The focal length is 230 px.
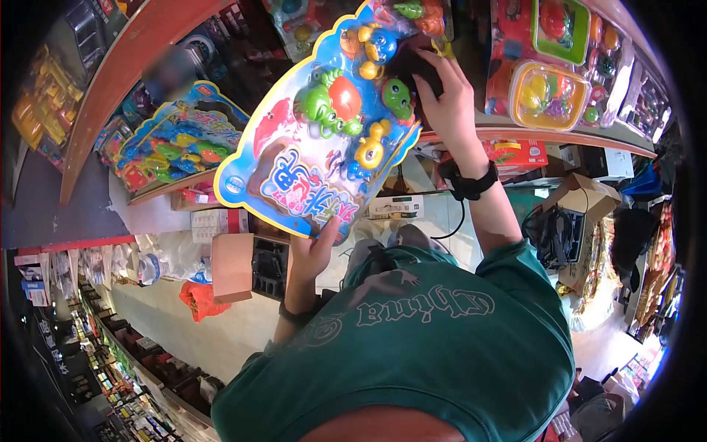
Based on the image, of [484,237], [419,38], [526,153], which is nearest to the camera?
[419,38]

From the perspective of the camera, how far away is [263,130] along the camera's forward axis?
197 millimetres

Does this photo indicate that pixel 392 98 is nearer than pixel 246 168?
No

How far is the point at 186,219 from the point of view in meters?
1.14

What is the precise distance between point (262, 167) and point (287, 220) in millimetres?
80

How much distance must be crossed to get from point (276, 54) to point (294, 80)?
0.40m

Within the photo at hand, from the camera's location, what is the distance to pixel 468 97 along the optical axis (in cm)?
23.3

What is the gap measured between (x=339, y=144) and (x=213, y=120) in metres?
0.23

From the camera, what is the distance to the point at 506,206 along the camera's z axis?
28.7 centimetres

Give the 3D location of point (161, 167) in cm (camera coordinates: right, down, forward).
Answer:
(-49.1, -12.2, 45.6)

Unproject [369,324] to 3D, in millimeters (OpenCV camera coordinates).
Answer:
(29, 129, 240)

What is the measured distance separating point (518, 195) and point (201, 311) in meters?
2.55

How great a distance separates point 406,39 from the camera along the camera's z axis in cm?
22.6

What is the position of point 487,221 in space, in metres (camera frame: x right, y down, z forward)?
(0.218, 0.012, 0.297)

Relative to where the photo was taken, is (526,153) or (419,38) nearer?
(419,38)

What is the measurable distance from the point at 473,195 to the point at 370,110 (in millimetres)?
196

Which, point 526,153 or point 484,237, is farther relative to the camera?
point 526,153

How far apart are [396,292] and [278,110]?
0.910 ft

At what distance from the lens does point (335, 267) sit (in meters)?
1.45

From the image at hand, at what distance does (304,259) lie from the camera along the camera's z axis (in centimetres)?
31.4

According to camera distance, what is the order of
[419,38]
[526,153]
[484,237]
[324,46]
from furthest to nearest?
[526,153]
[484,237]
[419,38]
[324,46]

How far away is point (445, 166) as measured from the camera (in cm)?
33.8

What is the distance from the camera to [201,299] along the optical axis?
4.893ft
